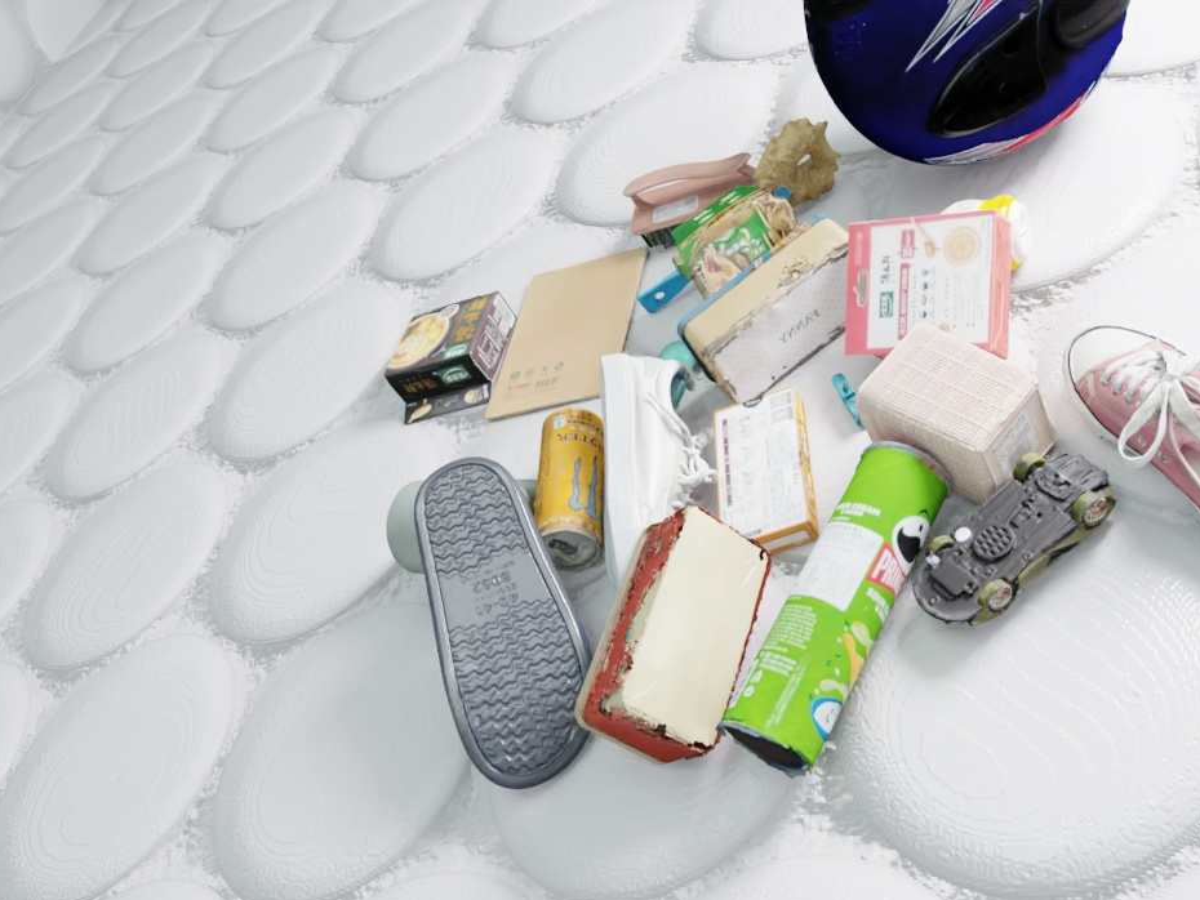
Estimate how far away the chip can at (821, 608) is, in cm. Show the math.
Edge pixels: (920, 451), (757, 757)
Real size across the view ≈ 24.0 cm
Size in pixels = √((920 - 757)² + (757 - 451)²) = 347 px
Focal length ≈ 1180 px
Distance = focal length × real size / size in pixels = 1180 × 24.0 / 347 = 81.6 cm
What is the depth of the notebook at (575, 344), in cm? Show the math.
Edge pixels: (644, 247), (488, 419)
Real size across the view ≈ 23.8 cm
Size in pixels = √((644 - 488)² + (419 - 247)²) = 232 px
Distance = focal length × real size / size in pixels = 1180 × 23.8 / 232 = 121.1 cm
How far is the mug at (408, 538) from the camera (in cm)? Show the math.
Edge pixels: (396, 562), (533, 479)
Real size across the view ≈ 14.2 cm
Size in pixels = √((533 - 396)² + (562 - 479)²) = 160 px
Distance = focal length × real size / size in pixels = 1180 × 14.2 / 160 = 104.7 cm
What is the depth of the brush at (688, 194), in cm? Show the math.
Edge pixels: (623, 194), (755, 171)
Real size across the view ≈ 13.7 cm
Size in pixels = √((755 - 623)² + (194 - 171)²) = 134 px
Distance = focal length × real size / size in pixels = 1180 × 13.7 / 134 = 120.6 cm
